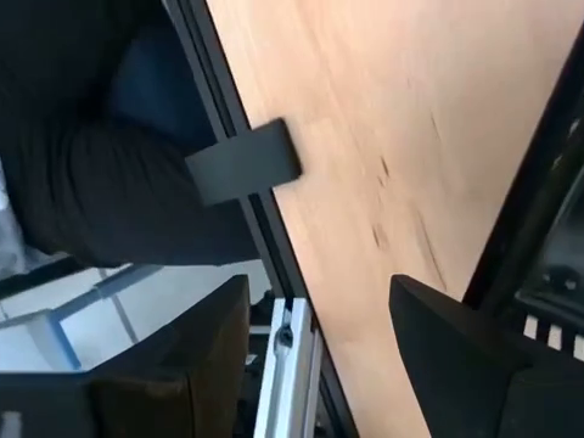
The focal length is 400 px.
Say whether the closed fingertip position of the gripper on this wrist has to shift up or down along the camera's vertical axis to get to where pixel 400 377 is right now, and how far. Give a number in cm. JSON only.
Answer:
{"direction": "down", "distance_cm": 5.1}

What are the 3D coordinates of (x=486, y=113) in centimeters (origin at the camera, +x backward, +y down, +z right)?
(-11.9, -3.2, 5.8)

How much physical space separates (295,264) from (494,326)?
11.3 centimetres

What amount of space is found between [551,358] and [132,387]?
0.062m

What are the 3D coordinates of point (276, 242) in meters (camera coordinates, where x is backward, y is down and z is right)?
(-0.181, 0.011, -0.007)

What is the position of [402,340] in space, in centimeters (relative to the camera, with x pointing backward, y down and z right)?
(-9.8, 3.0, 2.7)

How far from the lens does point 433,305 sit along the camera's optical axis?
0.276 feet

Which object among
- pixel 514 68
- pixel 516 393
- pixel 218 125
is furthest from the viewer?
pixel 218 125

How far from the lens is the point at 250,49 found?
0.503 ft

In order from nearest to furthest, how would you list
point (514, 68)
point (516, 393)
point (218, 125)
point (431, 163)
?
point (516, 393)
point (514, 68)
point (431, 163)
point (218, 125)

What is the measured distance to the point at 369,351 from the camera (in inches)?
6.97

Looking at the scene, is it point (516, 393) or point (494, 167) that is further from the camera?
point (494, 167)

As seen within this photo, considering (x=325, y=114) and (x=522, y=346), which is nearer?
(x=522, y=346)

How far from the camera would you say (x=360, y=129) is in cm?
14.2

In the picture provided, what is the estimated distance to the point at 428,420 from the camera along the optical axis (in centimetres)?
8.6

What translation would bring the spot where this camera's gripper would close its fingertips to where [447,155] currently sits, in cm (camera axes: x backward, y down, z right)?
(-2.0, -4.0, 4.1)

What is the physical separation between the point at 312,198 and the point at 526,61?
0.086m

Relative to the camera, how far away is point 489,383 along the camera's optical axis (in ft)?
0.211

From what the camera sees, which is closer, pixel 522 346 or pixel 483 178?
pixel 522 346

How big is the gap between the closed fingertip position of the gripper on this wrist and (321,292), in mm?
72

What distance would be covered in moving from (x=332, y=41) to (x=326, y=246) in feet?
0.261

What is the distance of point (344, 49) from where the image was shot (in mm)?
134

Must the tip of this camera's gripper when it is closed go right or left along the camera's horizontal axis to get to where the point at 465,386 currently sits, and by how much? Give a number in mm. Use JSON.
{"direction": "right", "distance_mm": 22}

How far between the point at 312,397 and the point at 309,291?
48 millimetres

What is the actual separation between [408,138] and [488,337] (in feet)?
0.264

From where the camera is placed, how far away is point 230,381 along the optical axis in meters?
0.083

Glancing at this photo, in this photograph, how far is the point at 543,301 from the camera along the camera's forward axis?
12.1 centimetres
